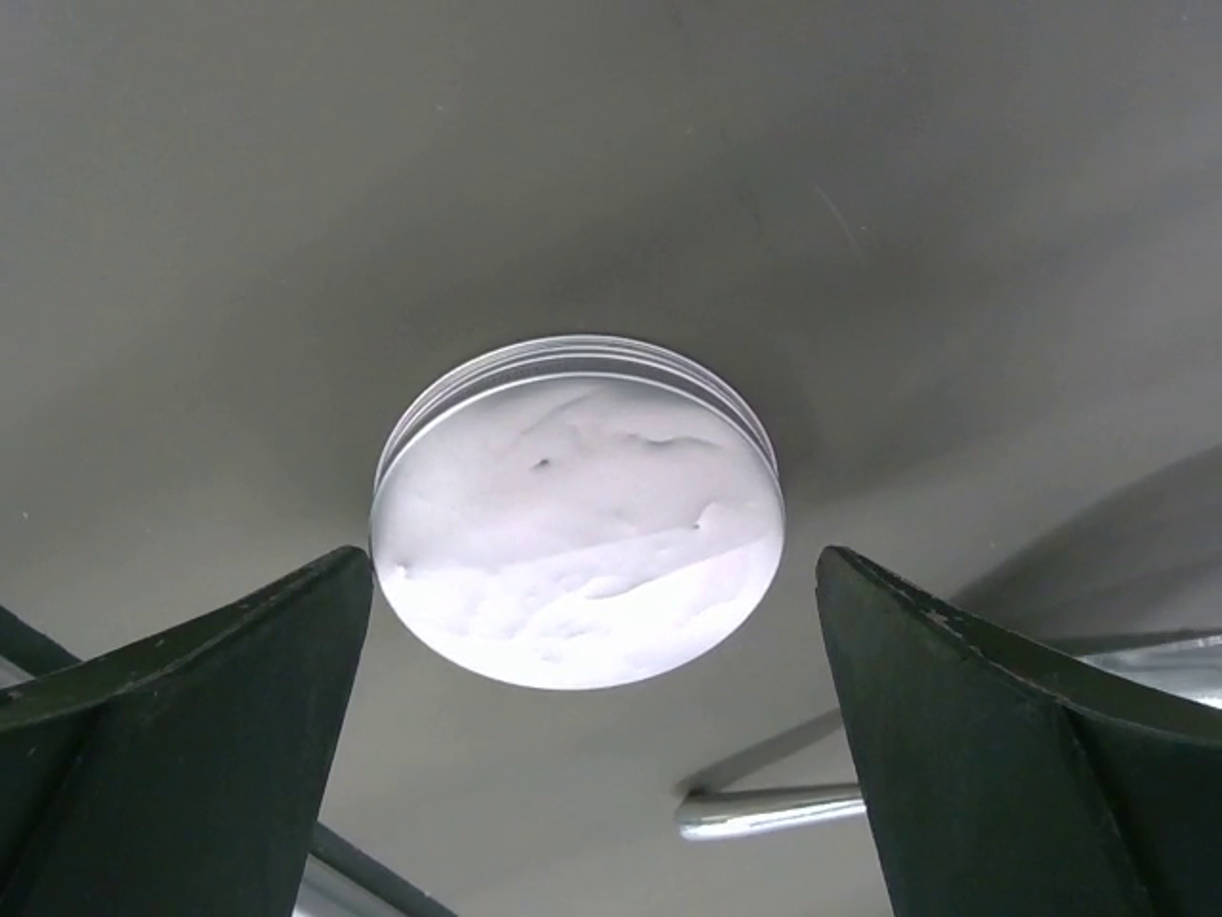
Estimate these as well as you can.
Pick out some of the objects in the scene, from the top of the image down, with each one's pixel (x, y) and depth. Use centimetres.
white round container: [566, 512]; 14.5 cm
silver metal rod: [1188, 665]; 20.3 cm

